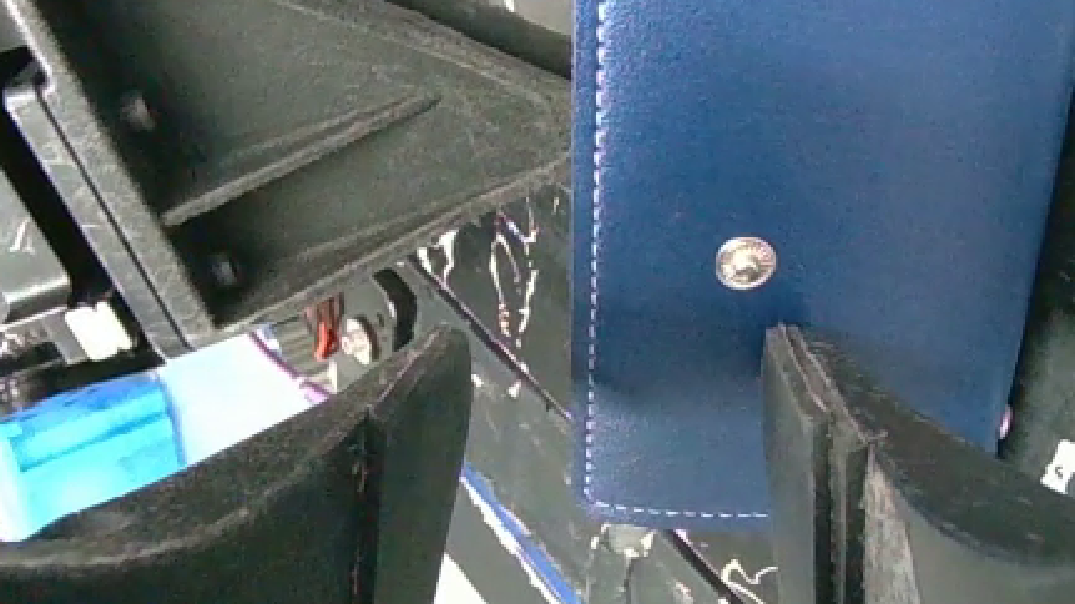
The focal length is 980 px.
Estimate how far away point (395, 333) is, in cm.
36.5
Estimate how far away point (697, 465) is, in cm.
16.2
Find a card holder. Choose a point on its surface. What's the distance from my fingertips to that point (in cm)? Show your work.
Where the fingertips would meet: pixel (614, 342), depth ≈ 14.9 cm
Card holder: pixel (824, 73), depth ≈ 13.6 cm
Ahead = object depth - fingertip depth = 13.6 - 14.9 = -1.3 cm
Right of the fingertips ≈ 3.0 cm
Down from the fingertips ≈ -3.9 cm
Straight-line distance = √(ahead² + right² + down²) = √((-1.3)² + 3.0² + (-3.9)²) = 5.1 cm
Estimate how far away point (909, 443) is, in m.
0.094
